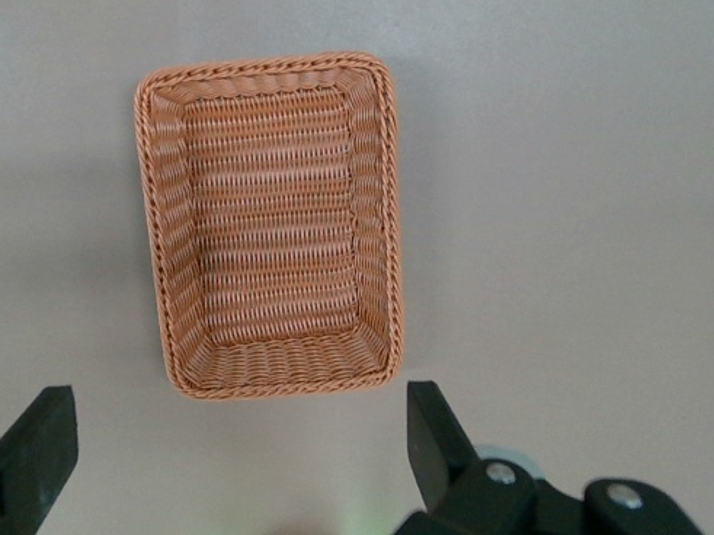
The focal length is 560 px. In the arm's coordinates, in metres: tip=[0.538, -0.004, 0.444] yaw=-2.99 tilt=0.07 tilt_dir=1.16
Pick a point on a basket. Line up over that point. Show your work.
Basket: at (150, 215)
Where the gripper would land: (281, 171)
Error right in the picture ≈ -0.125 m
Error up in the picture ≈ -0.032 m
Picture right, in the arm's axes = (cos(yaw), sin(yaw)) = (cos(-2.99), sin(-2.99)) = (-0.989, -0.151)
Picture up, in the arm's axes = (-sin(yaw), cos(yaw)) = (0.151, -0.989)
Move = error right · picture right + error up · picture up = -0.125 · (-0.989, -0.151) + (-0.032) · (0.151, -0.989) = (0.119, 0.051) m
Target = tip + move = (0.538, -0.004) + (0.119, 0.051) = (0.657, 0.047) m
Length of the move = √(0.119² + 0.051²) = 0.129 m
Already lined up (within 0.02 m)? 0.129 ≥ 0.02, so no
